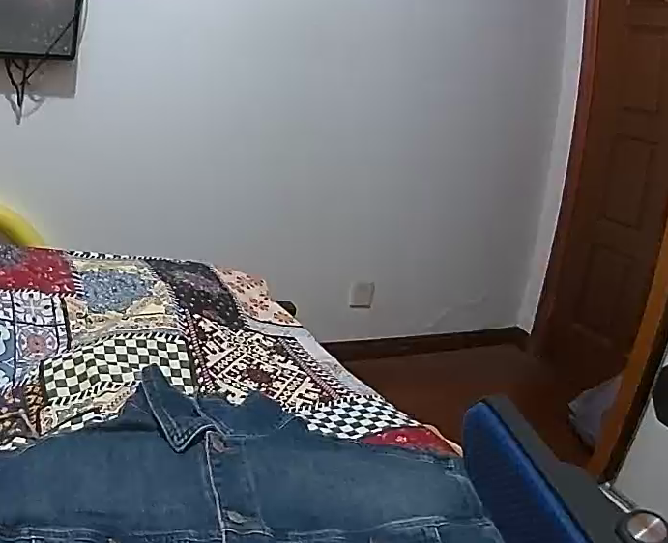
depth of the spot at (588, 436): 1.72 m
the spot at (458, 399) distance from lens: 2.01 m
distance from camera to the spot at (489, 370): 2.29 m
